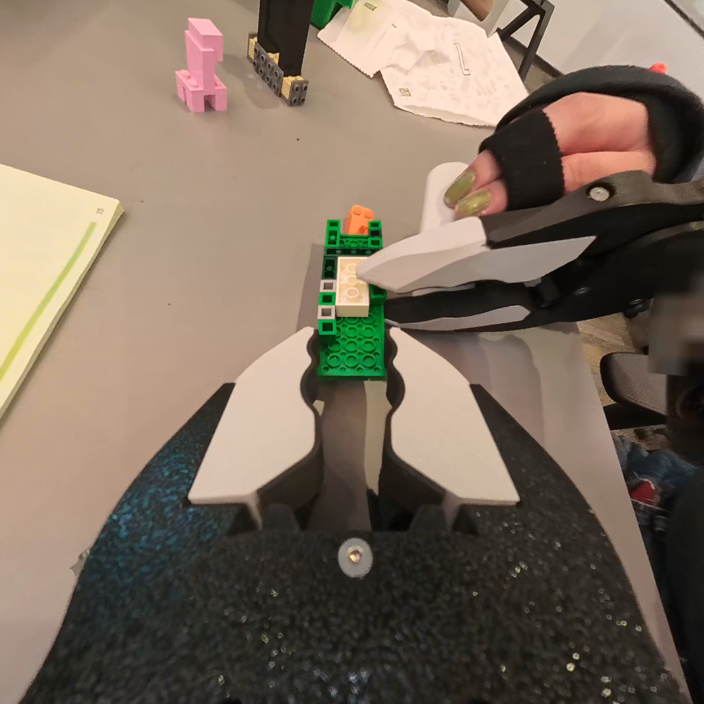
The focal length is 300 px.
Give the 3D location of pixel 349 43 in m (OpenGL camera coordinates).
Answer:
(-0.003, 0.299, -0.286)

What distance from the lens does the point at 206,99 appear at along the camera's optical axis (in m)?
0.20

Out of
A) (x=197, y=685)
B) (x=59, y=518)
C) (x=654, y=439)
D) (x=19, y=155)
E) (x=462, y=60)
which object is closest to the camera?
(x=197, y=685)

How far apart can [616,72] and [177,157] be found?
0.700 feet

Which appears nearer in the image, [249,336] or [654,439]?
[249,336]

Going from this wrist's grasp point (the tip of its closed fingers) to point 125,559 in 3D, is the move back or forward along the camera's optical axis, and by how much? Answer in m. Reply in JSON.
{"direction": "back", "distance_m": 0.092}

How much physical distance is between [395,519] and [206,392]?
105 mm

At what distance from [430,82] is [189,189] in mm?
293

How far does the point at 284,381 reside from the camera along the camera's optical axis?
9.4 cm

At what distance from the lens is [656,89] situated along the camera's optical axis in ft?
0.38

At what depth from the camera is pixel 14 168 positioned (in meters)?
0.13

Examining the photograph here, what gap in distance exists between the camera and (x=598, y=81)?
0.12m

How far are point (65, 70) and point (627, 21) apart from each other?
459.7 cm

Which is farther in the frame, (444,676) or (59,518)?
(59,518)

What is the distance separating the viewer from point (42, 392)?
109mm

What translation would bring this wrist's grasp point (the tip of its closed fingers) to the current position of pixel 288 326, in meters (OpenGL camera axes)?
(-0.034, 0.005, -0.013)

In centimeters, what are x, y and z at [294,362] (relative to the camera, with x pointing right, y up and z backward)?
(-2.0, -0.4, -10.3)

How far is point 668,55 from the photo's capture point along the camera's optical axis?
9.191 ft

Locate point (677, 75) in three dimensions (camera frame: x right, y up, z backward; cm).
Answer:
(318.5, 270.5, -288.8)

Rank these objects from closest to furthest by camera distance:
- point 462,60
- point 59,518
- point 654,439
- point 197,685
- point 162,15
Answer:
point 197,685 < point 59,518 < point 162,15 < point 462,60 < point 654,439

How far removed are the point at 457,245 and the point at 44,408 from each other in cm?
16.6

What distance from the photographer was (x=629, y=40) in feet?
9.02

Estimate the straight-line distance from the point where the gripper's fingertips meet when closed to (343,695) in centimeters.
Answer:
11.9

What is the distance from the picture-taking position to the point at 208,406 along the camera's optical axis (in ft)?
0.28

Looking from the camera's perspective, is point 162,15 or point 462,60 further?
point 462,60

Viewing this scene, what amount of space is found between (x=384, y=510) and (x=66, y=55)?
30.4cm

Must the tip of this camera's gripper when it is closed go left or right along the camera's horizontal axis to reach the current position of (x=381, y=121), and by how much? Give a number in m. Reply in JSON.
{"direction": "right", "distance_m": 0.027}
